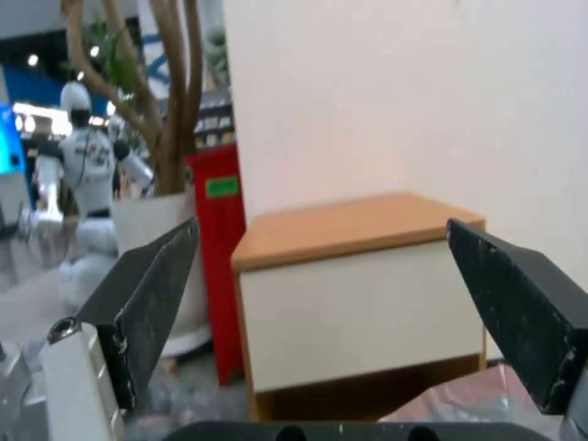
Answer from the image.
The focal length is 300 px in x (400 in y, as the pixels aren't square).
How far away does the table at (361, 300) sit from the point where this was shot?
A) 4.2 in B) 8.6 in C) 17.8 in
C

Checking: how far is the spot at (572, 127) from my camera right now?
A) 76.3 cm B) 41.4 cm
A

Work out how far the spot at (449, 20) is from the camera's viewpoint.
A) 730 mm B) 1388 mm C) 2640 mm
A

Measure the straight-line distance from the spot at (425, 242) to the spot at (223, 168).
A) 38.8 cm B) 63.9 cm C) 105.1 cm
B

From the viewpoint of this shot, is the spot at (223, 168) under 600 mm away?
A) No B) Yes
A

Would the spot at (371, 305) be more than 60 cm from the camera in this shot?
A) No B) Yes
A

